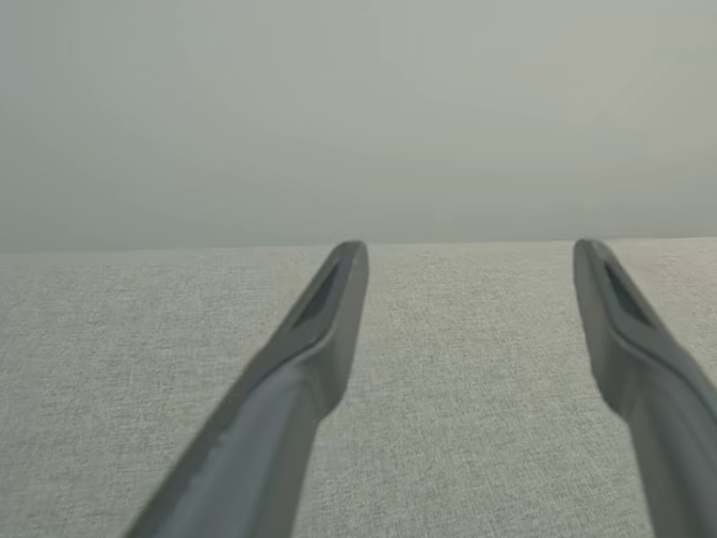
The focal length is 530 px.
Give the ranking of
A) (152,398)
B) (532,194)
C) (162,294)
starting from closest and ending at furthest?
(152,398), (162,294), (532,194)

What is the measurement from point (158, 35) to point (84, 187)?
0.187 metres

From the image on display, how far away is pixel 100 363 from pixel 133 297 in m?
0.060

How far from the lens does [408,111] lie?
0.581 m

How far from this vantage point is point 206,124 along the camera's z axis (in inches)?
22.43

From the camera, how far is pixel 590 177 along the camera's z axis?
0.658m

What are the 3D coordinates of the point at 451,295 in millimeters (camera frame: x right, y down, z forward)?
(64, 18, 353)

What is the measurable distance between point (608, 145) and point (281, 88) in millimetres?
416

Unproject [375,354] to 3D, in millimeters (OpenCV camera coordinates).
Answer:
(10, 47, 297)

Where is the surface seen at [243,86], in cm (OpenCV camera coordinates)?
(-11.8, -18.9, 55.0)

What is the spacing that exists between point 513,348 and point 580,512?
10.3 cm

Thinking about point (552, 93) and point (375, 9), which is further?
point (552, 93)

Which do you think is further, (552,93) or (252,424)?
(552,93)

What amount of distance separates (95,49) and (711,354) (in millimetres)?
584

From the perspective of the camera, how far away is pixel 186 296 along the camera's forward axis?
1.121 ft

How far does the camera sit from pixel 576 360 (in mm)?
300

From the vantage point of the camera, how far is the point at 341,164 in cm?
61.2

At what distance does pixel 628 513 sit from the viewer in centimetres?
22.0

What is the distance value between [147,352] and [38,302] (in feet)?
0.279

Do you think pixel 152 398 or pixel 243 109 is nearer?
pixel 152 398

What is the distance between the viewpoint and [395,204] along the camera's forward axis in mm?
651

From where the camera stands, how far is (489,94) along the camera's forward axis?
576 millimetres

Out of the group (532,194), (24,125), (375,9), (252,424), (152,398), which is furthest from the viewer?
(532,194)
